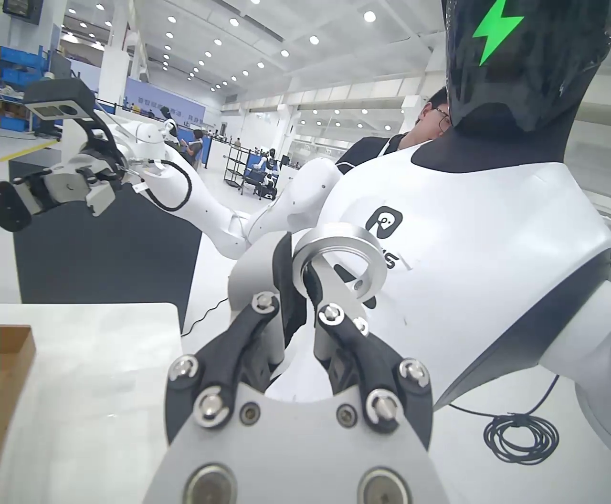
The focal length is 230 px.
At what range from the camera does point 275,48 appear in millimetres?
6337

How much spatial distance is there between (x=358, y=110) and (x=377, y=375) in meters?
8.02

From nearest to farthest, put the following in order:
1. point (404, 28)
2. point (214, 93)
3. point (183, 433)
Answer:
point (183, 433), point (404, 28), point (214, 93)

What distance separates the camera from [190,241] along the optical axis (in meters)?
1.18

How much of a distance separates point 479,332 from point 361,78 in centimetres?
813.0

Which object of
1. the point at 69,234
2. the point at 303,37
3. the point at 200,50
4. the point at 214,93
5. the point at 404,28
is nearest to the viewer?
the point at 69,234

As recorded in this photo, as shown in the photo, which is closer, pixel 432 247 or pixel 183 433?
pixel 183 433

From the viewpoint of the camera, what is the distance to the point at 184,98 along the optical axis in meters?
6.73

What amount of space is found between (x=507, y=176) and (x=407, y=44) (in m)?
6.76

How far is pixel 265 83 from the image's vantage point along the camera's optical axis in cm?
735.5

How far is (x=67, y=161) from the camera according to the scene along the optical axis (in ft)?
0.92

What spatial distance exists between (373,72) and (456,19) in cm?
763.1

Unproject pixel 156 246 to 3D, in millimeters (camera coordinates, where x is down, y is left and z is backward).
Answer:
(-45, 703, -1112)

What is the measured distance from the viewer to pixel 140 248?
42.71 inches

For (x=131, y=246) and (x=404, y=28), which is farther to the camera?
(x=404, y=28)

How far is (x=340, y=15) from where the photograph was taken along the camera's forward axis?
4556 millimetres

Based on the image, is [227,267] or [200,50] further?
[200,50]

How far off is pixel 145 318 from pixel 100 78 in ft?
25.55

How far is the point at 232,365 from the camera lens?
0.07 m

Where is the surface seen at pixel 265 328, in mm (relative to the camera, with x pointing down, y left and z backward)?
(28, 12, -85)

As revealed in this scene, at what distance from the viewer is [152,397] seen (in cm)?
42.2

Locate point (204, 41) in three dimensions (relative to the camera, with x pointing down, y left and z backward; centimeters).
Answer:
(-629.0, 276.2, -631.6)

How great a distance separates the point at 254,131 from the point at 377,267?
8232mm
